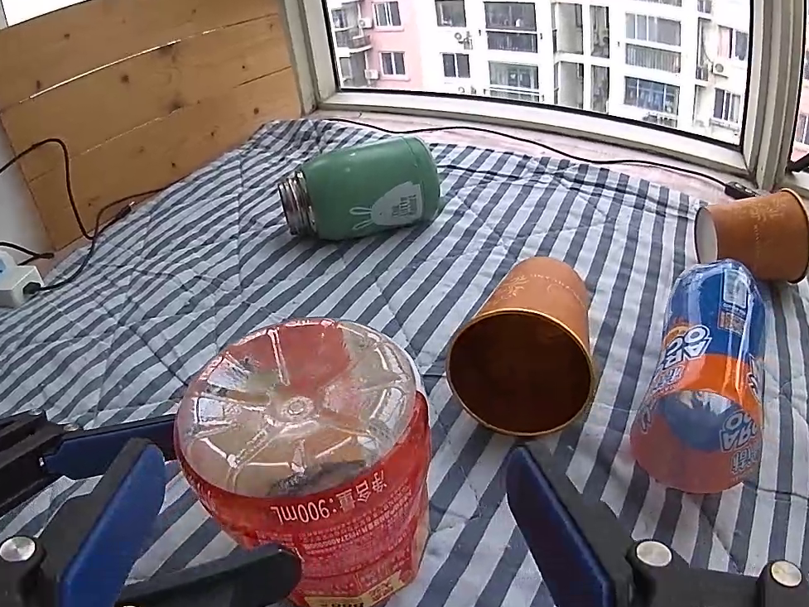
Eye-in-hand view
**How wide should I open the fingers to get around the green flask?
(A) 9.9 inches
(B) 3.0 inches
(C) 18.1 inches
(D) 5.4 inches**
(B) 3.0 inches

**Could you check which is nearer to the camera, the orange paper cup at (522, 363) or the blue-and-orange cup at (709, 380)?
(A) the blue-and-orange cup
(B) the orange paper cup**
(A) the blue-and-orange cup

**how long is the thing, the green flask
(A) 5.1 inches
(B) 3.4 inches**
(A) 5.1 inches

